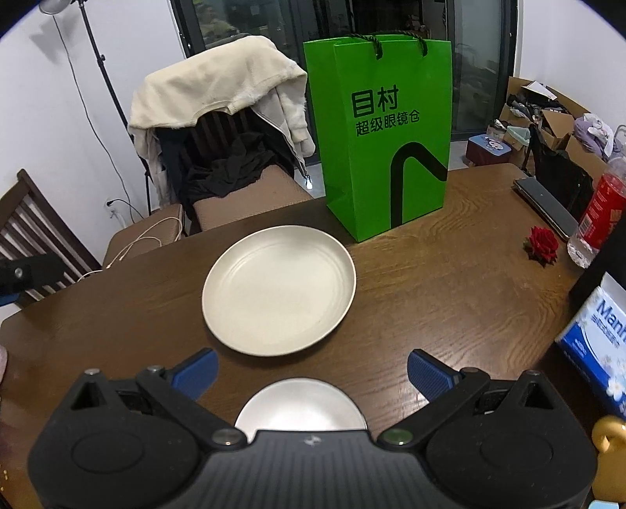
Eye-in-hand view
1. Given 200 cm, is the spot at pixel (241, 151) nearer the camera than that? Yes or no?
Yes
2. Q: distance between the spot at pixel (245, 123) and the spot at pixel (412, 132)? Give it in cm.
Roughly 88.1 cm
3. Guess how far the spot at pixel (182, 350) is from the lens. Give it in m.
Roughly 0.347 m
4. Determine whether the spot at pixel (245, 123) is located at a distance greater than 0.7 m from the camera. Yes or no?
Yes
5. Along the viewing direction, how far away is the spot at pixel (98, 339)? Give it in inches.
Roughly 14.7 in
